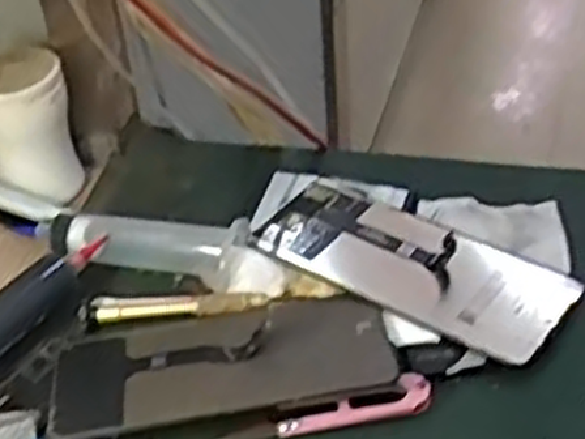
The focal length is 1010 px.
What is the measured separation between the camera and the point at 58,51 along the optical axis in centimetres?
57.7

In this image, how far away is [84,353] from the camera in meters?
0.49

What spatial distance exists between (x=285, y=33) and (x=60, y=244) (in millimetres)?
831

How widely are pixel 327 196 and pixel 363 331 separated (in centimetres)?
11.0

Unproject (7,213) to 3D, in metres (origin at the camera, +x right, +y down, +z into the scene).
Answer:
(-0.163, -0.003, 0.569)

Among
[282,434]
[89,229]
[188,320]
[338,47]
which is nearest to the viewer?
[282,434]

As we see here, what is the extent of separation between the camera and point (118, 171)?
599 millimetres

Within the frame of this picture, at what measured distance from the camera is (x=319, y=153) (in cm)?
61.3

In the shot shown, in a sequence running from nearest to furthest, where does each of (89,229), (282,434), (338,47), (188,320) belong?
1. (282,434)
2. (188,320)
3. (89,229)
4. (338,47)

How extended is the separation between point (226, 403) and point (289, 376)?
0.103 ft

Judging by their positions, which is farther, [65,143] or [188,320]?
[65,143]

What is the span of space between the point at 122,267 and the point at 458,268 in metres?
0.18

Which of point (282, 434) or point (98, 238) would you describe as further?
point (98, 238)

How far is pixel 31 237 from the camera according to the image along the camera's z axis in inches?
21.77

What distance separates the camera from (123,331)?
1.636 feet

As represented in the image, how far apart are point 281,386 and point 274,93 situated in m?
0.18

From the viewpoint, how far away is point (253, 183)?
584mm

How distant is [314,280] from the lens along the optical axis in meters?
0.52

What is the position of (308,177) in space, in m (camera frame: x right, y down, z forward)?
(0.009, -0.024, 0.578)

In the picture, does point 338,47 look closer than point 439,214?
No

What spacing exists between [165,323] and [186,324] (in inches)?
0.43

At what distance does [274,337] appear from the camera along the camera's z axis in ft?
1.58

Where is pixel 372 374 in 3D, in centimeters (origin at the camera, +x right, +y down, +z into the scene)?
(3.6, 7.0, 45.7)
